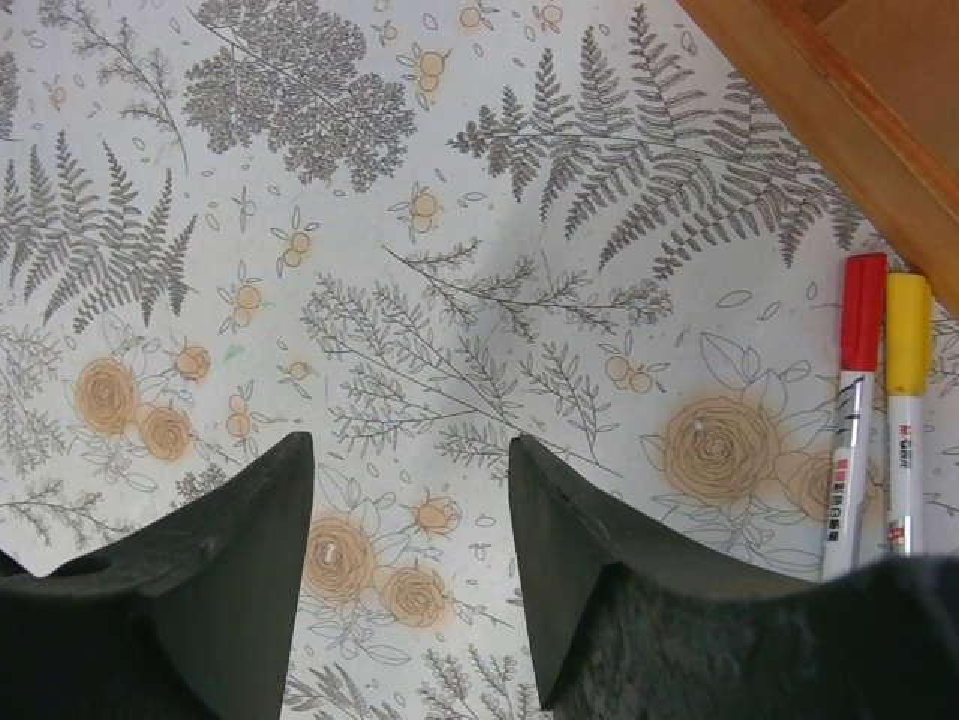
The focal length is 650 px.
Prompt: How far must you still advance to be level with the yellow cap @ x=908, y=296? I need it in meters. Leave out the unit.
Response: 0.076

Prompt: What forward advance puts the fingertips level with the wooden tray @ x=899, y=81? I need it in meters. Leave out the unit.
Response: 0.137

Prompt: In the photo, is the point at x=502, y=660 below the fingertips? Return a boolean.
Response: True

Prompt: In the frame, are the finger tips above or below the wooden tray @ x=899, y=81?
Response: Below

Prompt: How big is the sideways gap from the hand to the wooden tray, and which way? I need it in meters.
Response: 0.168 to the right

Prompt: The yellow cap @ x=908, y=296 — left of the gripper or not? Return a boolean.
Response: False

